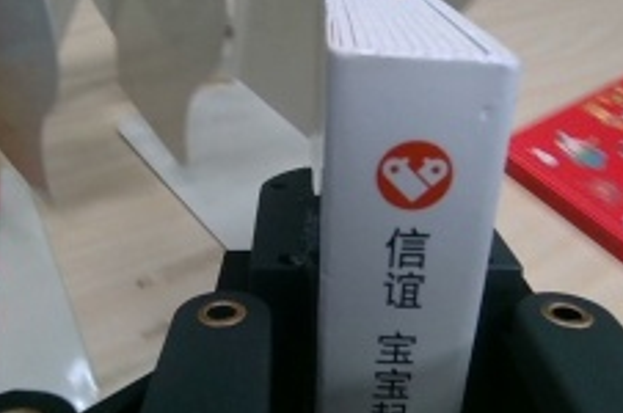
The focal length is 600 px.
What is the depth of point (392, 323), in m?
0.067
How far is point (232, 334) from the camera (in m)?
0.069
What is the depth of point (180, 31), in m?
0.240
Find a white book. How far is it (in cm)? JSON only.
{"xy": [420, 75], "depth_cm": 5.5}
